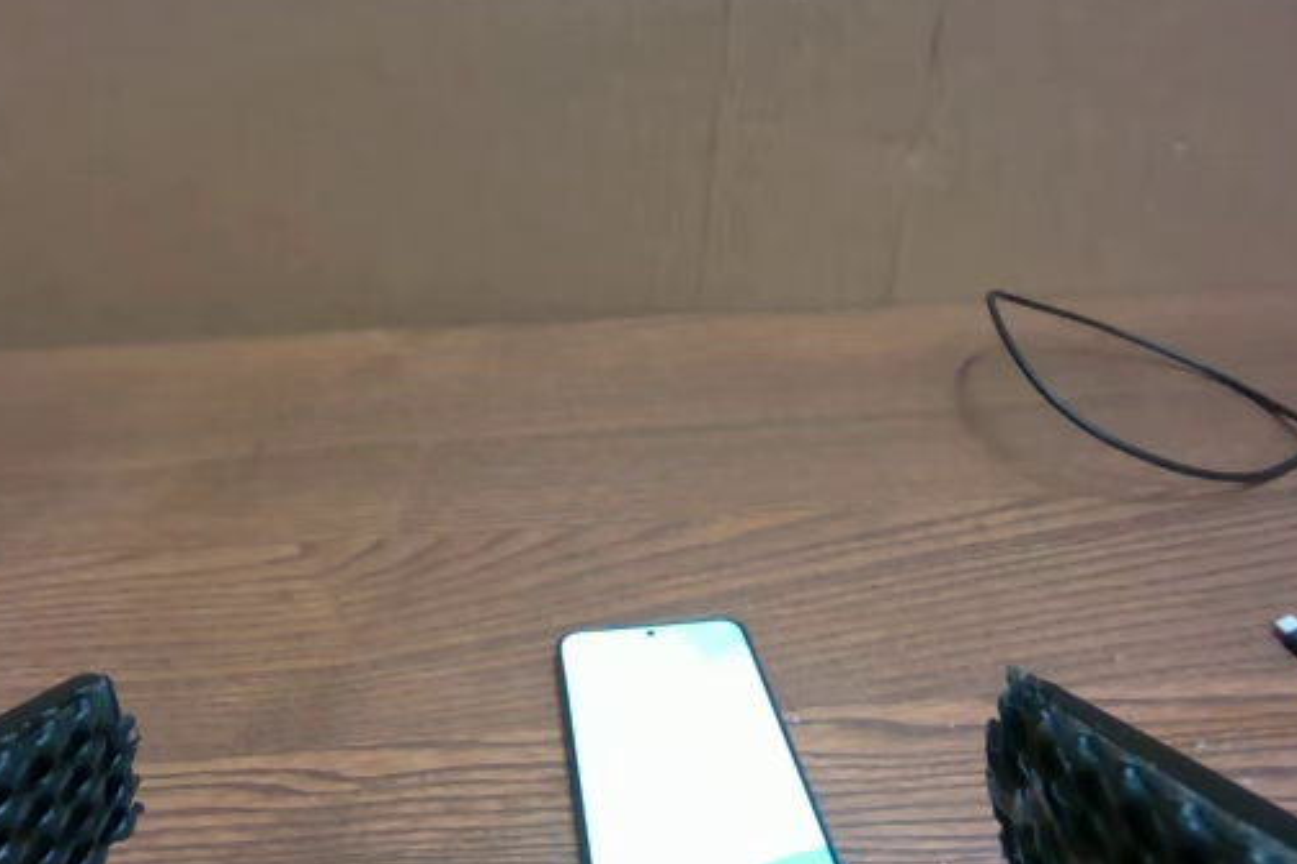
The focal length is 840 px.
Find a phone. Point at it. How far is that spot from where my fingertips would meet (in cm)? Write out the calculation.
Where the fingertips would meet: pixel (535, 726), depth ≈ 9.5 cm
Phone: pixel (700, 818), depth ≈ 26.3 cm
Ahead = object depth - fingertip depth = 26.3 - 9.5 = 16.8 cm
Right of the fingertips ≈ 5.0 cm
Down from the fingertips ≈ 8.9 cm
Straight-line distance = √(ahead² + right² + down²) = √(16.8² + 5.0² + 8.9²) = 19.7 cm
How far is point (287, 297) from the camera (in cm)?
61.6
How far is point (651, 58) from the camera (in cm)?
54.2
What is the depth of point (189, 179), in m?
0.570
